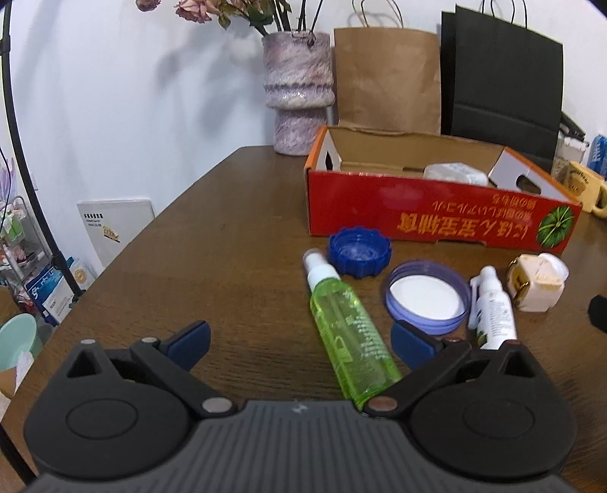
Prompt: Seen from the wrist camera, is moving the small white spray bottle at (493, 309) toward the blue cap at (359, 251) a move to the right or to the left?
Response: Left.

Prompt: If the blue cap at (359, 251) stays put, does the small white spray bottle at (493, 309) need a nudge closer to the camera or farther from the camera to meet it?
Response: Farther.

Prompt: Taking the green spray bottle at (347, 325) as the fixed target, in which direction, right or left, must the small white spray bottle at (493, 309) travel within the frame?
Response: Left.

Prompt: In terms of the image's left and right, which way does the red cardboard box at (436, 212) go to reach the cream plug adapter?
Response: Right.

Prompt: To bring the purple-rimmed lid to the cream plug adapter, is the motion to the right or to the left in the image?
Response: Right.

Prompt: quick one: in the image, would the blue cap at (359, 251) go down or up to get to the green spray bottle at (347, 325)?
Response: Down.

